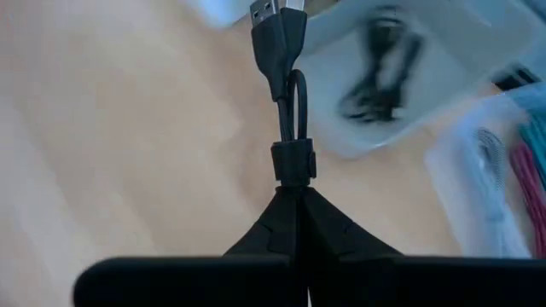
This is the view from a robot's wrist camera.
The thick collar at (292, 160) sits 10.5 cm from the camera.
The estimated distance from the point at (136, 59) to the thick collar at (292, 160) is 28.9 cm.
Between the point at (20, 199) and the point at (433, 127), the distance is 43.0 cm.
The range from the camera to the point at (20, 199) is 27.7 cm.
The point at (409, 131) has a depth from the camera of 28.9 cm.
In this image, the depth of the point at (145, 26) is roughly 32.9 cm.
